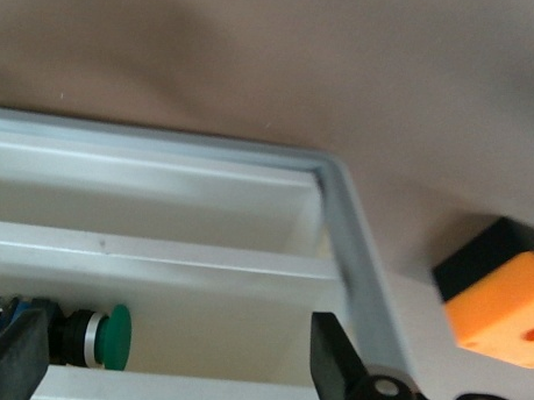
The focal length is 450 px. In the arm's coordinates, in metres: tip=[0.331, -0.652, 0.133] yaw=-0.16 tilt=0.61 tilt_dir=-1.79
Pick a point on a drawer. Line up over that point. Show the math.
Drawer: pixel (100, 266)
Where the gripper would land: (197, 116)
Offset right in the image ≈ -0.045 m
Offset up in the image ≈ -0.029 m
Image right, in the arm's axes = (cos(yaw), sin(yaw)) = (cos(-0.16), sin(-0.16)) = (0.987, -0.159)
Image up, in the arm's axes = (-sin(yaw), cos(yaw)) = (0.159, 0.987)
Move = offset right · image right + offset up · image up = -0.045 · (0.987, -0.159) + (-0.029) · (0.159, 0.987) = (-0.049, -0.021) m
New position = tip + move = (0.331, -0.652) + (-0.049, -0.021) = (0.282, -0.673) m
Distance to move = √((-0.049)² + (-0.021)²) = 0.053 m
Lined up to begin with (within 0.02 m)? 0.053 ≥ 0.02, so no
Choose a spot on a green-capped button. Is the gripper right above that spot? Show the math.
Green-capped button: pixel (102, 336)
Where the gripper would land: (197, 116)
Offset right in the image ≈ -0.048 m
Offset up in the image ≈ -0.067 m
Image right, in the arm's axes = (cos(yaw), sin(yaw)) = (cos(-0.16), sin(-0.16)) = (0.987, -0.159)
Image up, in the arm's axes = (-sin(yaw), cos(yaw)) = (0.159, 0.987)
Move = offset right · image right + offset up · image up = -0.048 · (0.987, -0.159) + (-0.067) · (0.159, 0.987) = (-0.058, -0.058) m
New position = tip + move = (0.331, -0.652) + (-0.058, -0.058) = (0.273, -0.710) m
Distance to move = √((-0.058)² + (-0.058)²) = 0.082 m
Lined up (within 0.02 m)? 0.082 ≥ 0.02, so no
